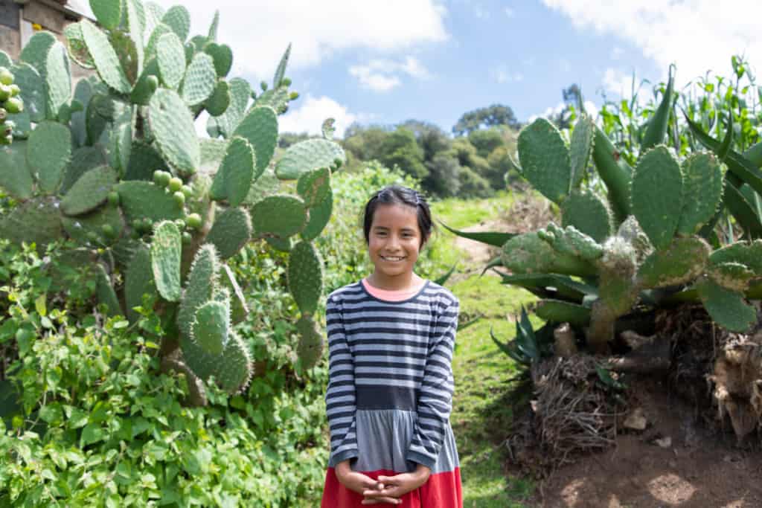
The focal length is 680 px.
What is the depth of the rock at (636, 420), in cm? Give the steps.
Endpoints: (623, 422), (647, 422)
Physical span ~ 11.6 cm
Span in pixels = 647 - 623 = 24 px
Distance from the camera = focal length * physical span / span in pixels = 680 * 11.6 / 24 = 328.7 cm
